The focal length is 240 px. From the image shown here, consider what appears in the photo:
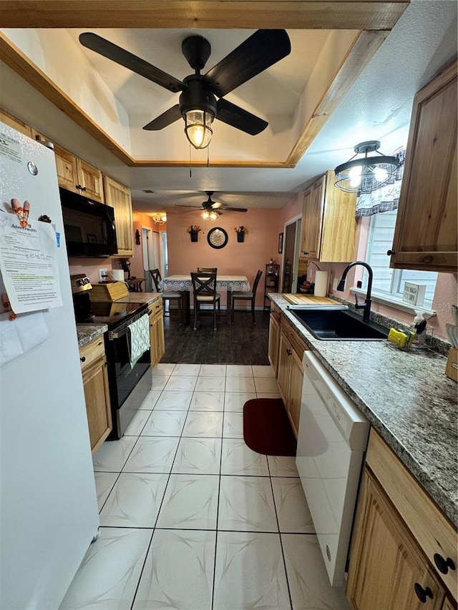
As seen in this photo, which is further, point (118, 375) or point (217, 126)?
point (217, 126)

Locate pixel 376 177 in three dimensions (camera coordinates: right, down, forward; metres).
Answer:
(0.99, -0.85, 1.58)

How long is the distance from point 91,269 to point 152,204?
10.5 ft

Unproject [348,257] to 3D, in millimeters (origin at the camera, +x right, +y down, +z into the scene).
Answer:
(1156, -458, 2293)

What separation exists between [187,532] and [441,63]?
241 cm

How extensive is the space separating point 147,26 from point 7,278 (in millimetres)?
1097

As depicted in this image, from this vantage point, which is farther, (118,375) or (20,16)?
(118,375)

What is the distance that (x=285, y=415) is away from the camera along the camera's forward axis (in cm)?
212

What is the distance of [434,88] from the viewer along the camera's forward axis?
0.98 m

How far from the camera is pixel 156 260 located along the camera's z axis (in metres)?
7.64

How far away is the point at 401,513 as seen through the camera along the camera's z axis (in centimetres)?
63

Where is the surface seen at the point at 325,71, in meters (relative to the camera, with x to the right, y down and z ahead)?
(0.52, -1.27, 1.28)

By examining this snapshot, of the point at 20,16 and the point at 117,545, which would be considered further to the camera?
the point at 117,545

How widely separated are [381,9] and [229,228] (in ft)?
16.3

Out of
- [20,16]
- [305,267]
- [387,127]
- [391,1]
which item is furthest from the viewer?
[305,267]

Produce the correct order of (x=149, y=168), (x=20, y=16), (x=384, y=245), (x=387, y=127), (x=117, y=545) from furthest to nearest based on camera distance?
(x=149, y=168) > (x=384, y=245) > (x=387, y=127) > (x=117, y=545) > (x=20, y=16)

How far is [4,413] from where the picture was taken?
686 mm

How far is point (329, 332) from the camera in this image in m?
2.10

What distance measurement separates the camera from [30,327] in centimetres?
76

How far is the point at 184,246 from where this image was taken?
5758 mm

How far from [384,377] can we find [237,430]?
131 cm

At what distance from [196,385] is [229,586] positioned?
1.61 m

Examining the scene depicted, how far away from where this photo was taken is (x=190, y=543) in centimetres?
117
